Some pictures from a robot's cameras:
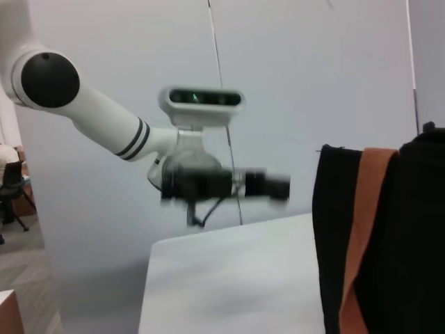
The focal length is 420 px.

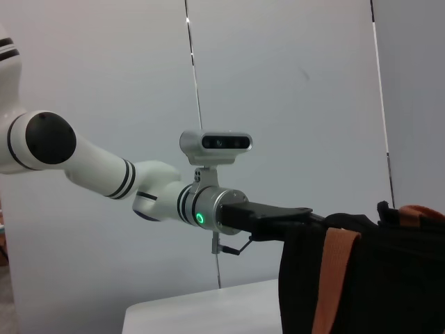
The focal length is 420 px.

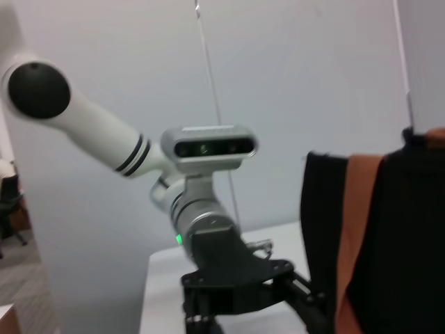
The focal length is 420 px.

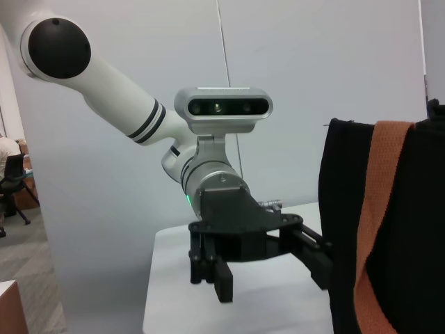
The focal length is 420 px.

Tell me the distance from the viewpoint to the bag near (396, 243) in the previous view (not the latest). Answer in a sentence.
Its depth is about 28.3 cm.
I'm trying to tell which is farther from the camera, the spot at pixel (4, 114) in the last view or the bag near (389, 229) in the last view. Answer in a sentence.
The farther one is the spot at pixel (4, 114) in the last view.
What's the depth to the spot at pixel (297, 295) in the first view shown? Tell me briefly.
56.5 cm, roughly.
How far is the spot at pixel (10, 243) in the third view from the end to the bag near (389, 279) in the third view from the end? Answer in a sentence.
The distance is about 74.7 cm.
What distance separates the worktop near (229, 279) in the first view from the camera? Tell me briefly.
Depth: 64.2 cm.
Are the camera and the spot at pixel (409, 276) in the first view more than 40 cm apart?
No
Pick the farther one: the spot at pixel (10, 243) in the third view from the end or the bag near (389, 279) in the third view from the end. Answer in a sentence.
That's the spot at pixel (10, 243) in the third view from the end.
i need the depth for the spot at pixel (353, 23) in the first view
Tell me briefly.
Approximately 86.0 cm.
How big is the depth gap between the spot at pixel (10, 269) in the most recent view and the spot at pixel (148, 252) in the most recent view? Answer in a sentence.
The gap is 153.4 cm.
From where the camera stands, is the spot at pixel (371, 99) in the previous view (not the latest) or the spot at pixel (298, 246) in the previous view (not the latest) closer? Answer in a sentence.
It's the spot at pixel (298, 246) in the previous view (not the latest).
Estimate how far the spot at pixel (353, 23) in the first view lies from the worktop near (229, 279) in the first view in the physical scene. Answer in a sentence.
It comes to 57.0 cm.
